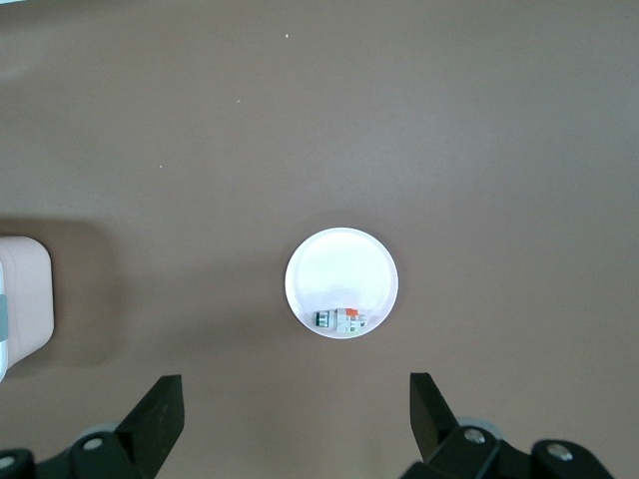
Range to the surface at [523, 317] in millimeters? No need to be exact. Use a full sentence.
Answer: From where the picture was taken, the surface at [523, 317] is about 646mm away.
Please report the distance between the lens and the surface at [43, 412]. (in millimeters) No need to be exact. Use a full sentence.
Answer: The distance from the camera to the surface at [43, 412] is 687mm.
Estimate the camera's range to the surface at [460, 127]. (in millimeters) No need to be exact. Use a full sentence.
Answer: In this image, the depth of the surface at [460, 127] is roughly 620mm.
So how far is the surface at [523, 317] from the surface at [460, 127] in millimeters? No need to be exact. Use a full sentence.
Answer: Measured in 3D, the distance from the surface at [523, 317] to the surface at [460, 127] is 334mm.
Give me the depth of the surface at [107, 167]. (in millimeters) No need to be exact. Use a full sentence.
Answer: In camera coordinates, the surface at [107, 167] has a depth of 642mm.
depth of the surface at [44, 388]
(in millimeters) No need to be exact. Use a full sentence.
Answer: The camera sees the surface at [44, 388] at a depth of 682mm.
